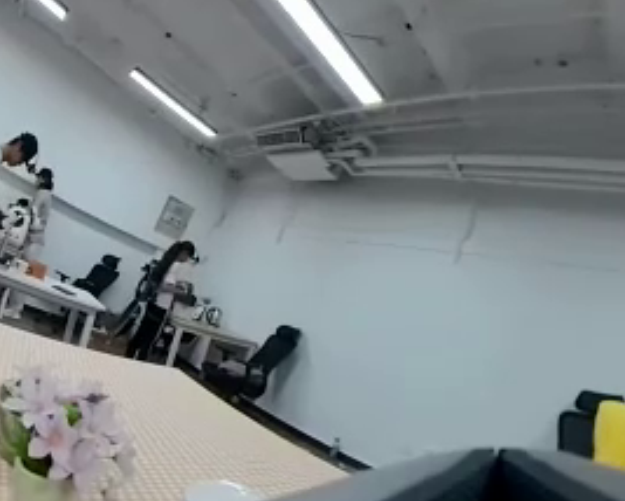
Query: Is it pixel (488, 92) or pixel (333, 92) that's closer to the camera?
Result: pixel (488, 92)
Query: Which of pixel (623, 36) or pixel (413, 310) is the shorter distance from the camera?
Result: pixel (623, 36)
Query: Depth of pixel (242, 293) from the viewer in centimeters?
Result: approx. 482cm
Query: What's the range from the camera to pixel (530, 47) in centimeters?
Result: approx. 230cm
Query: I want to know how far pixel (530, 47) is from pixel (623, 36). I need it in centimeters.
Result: approx. 77cm
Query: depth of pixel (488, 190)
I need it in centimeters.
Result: approx. 303cm
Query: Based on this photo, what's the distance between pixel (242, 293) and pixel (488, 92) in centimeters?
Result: approx. 375cm
